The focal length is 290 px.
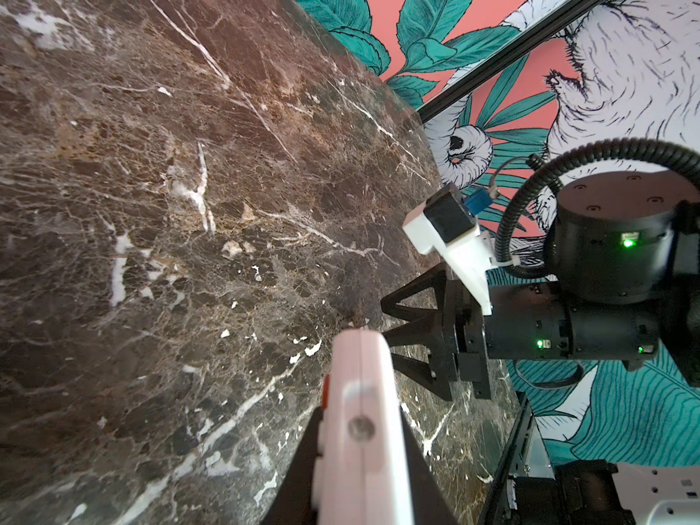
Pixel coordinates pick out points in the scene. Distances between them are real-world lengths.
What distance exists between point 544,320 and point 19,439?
0.29m

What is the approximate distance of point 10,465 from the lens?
0.12 metres

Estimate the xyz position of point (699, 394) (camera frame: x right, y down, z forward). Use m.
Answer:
(0.639, 0.225, 0.533)

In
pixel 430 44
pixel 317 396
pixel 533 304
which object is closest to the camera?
pixel 533 304

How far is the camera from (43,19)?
17.5cm

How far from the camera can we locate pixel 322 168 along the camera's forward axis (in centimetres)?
35.0

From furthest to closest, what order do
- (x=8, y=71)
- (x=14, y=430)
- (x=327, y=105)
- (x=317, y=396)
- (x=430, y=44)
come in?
1. (x=430, y=44)
2. (x=327, y=105)
3. (x=317, y=396)
4. (x=8, y=71)
5. (x=14, y=430)

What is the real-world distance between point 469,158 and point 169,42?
71.5 cm

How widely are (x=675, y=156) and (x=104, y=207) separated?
1.029ft

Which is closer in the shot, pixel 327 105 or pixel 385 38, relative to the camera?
pixel 327 105

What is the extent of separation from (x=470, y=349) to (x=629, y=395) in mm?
641

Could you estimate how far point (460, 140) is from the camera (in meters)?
0.78

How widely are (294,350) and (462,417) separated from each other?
0.31 metres

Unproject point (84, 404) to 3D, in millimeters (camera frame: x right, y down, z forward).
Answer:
(-124, 62, 142)

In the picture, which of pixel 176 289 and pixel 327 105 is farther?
pixel 327 105

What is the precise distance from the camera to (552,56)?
0.66 meters

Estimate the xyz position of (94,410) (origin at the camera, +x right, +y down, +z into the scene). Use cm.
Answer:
(-12.1, 6.5, 14.4)

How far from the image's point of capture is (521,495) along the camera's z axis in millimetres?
426

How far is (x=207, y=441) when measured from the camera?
0.576ft

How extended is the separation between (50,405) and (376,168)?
0.42 m

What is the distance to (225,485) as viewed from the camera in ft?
0.58

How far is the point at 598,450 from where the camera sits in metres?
0.62
